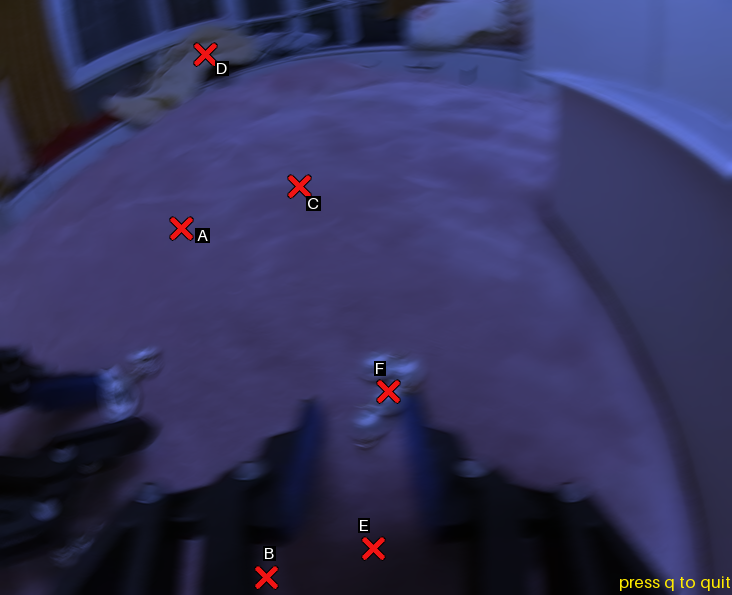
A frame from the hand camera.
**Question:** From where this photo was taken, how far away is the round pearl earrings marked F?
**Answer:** 4.6 inches

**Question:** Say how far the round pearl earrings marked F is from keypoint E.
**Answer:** 2.2 inches

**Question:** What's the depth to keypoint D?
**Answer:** 52.4 inches

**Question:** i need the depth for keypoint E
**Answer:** 3.2 inches

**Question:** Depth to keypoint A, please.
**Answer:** 8.6 inches

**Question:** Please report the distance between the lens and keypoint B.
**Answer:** 3.0 inches

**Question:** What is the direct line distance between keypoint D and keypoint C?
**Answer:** 74.1 inches

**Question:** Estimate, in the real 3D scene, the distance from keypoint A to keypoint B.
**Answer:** 8.9 inches

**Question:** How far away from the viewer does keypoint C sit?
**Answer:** 9.3 inches

